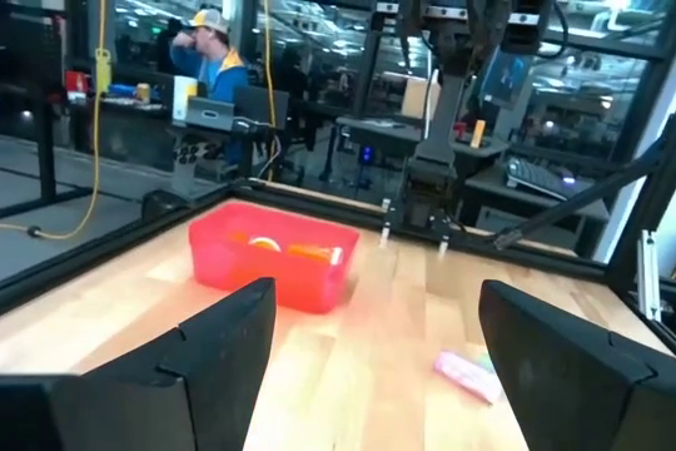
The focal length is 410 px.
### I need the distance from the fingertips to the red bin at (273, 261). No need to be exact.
About 0.33 m.

